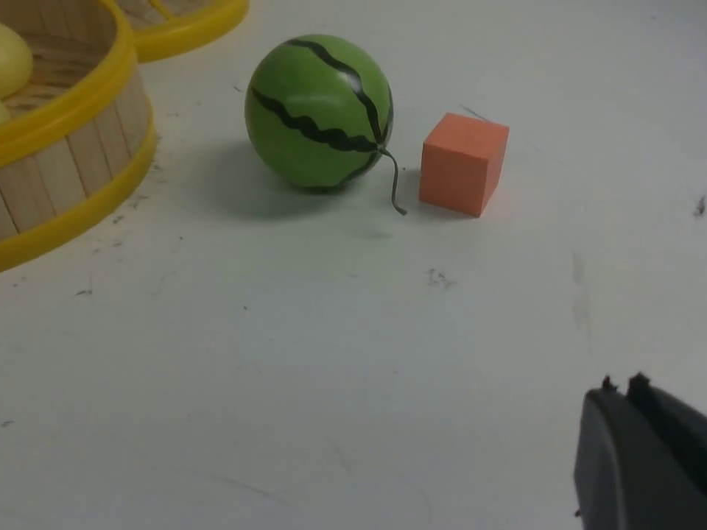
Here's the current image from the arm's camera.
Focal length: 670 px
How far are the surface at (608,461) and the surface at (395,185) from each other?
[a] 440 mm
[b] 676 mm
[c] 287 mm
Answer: c
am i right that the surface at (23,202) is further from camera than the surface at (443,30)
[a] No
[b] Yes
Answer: a
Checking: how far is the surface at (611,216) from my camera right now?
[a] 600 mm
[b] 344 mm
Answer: b
